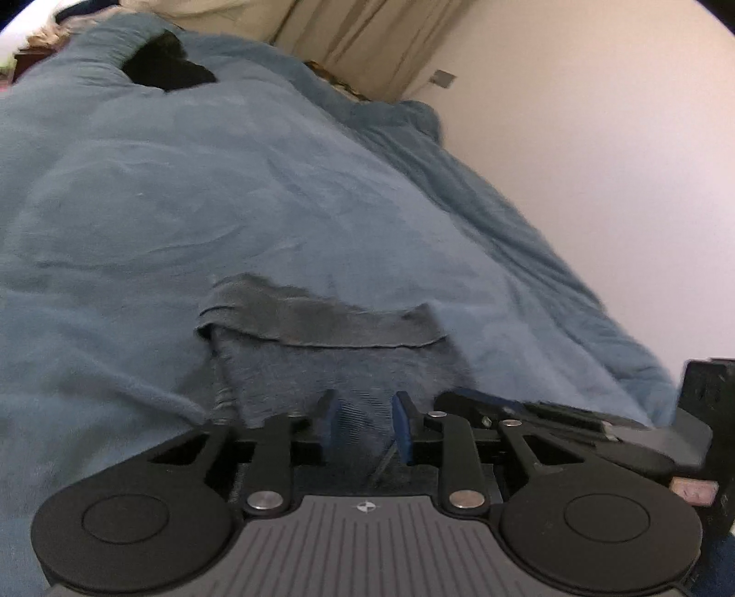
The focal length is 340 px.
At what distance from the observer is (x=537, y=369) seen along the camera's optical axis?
36.3 centimetres

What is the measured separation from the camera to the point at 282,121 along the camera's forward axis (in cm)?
54.5

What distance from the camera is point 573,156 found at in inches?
37.42

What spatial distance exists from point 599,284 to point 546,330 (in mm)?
518

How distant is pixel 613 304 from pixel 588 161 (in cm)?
49.7

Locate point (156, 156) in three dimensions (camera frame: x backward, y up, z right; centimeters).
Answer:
(-32.4, 20.5, -26.3)

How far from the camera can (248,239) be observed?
304mm

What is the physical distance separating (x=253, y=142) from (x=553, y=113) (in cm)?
115.1

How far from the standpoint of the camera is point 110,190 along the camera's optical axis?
25.1 cm

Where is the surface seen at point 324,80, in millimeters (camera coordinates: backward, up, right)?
(-1260, 1101, -213)

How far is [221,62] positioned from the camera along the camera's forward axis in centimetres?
82.9

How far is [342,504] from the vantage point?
0.061 metres

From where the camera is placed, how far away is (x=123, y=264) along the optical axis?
0.701 feet

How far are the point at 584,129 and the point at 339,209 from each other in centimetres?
108.7

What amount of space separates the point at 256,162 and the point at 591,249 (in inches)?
39.54

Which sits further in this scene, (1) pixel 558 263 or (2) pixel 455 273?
(1) pixel 558 263

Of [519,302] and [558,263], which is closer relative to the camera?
[519,302]

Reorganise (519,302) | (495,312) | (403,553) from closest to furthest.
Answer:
(403,553)
(495,312)
(519,302)

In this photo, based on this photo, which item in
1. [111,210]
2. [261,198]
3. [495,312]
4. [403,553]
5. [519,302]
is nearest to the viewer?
[403,553]

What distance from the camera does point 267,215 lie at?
342 mm

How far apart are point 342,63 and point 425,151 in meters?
0.790

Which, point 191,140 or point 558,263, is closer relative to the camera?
point 191,140

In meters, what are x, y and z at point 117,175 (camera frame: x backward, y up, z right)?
(-0.269, 0.160, -0.273)
